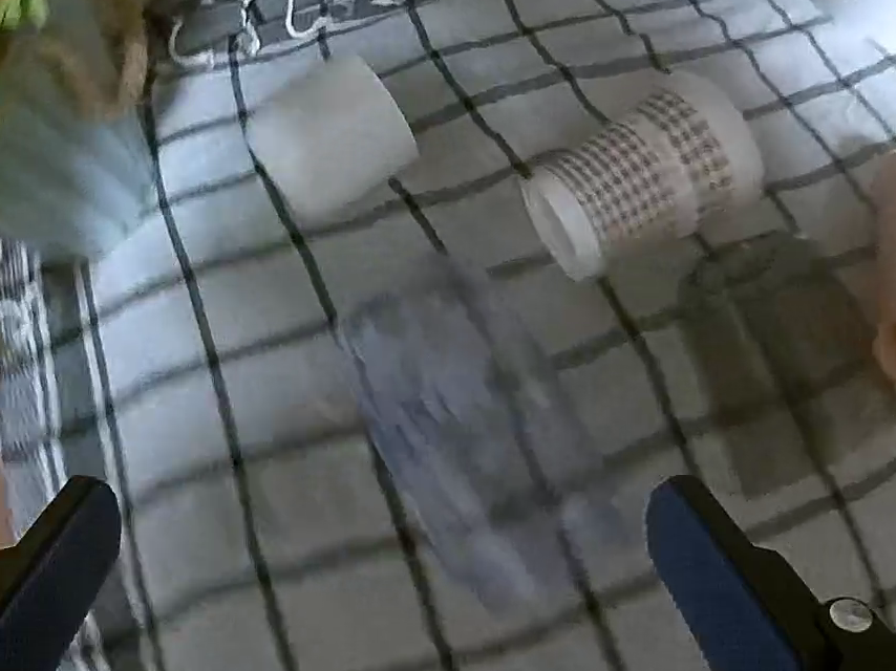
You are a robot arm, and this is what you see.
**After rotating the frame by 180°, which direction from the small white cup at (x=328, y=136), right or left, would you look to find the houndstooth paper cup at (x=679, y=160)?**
left

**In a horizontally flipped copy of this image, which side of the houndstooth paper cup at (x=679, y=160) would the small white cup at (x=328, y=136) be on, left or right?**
right

